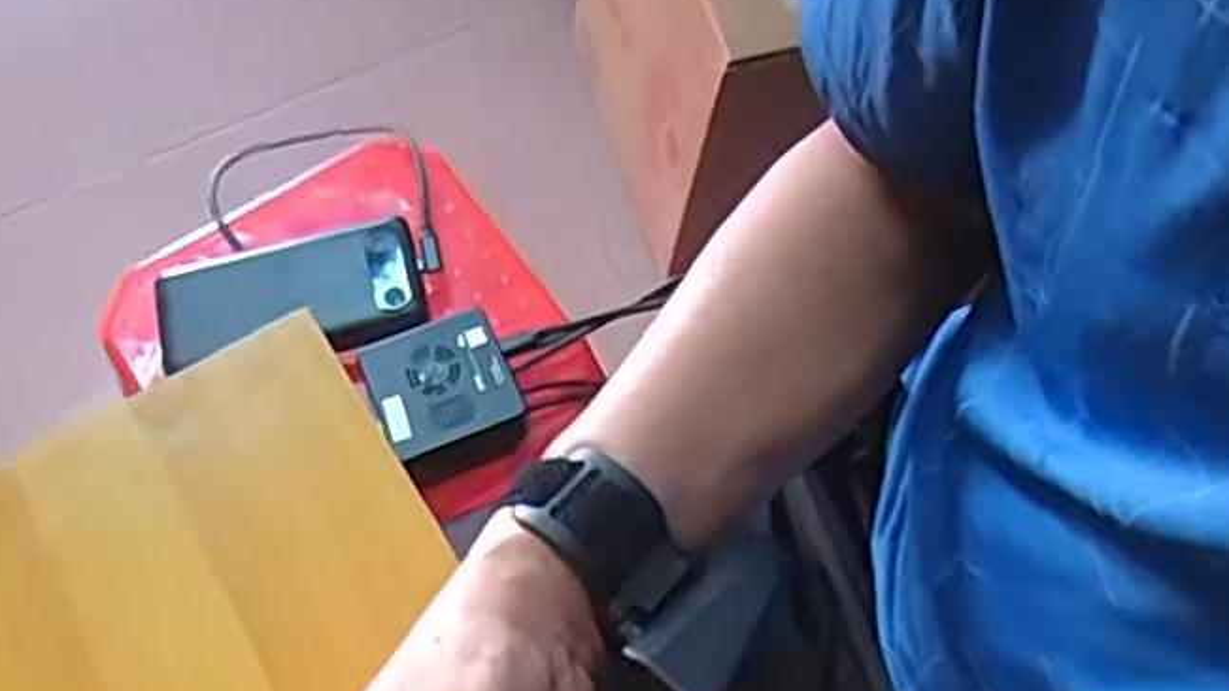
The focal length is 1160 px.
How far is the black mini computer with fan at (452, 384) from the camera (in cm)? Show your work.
Edges: (419, 326), (471, 467)
Real size ≈ 8.5 cm
Apparent size = √((471 − 419)² + (467 − 326)²) = 150 px
Distance from the camera = focal length × real size ÷ apparent size = 1160 × 8.5 ÷ 150 = 65.7 cm
